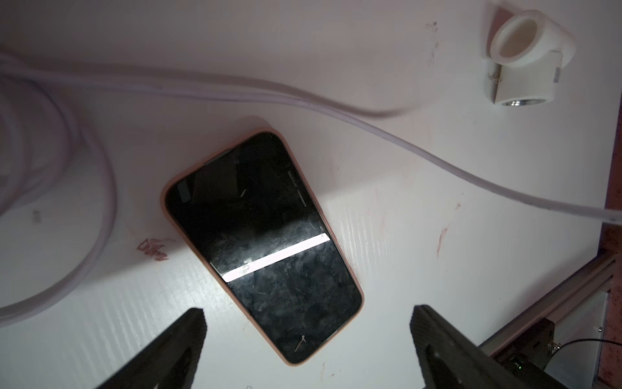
Looking at the image, is the phone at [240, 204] situated on the gripper's left or right?
=> left
Give the along-axis distance from the fingertip plane to the phone. No need to be exact. Say it as you would aloud.
=> forty-seven millimetres
